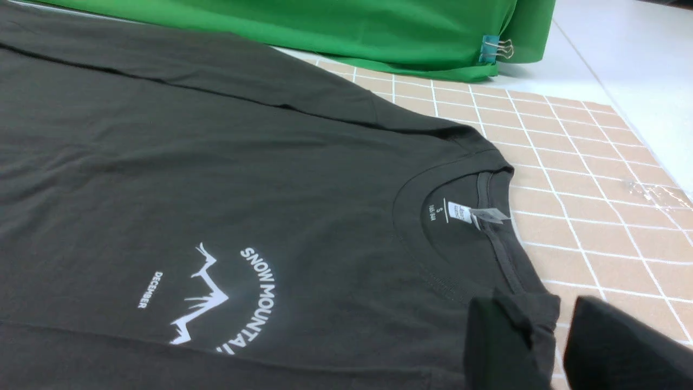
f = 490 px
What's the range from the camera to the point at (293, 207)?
~38.2 centimetres
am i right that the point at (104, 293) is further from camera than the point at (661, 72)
no
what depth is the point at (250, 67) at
~57.0 centimetres
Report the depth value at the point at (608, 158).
~50.9 centimetres
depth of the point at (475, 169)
~45.7 centimetres
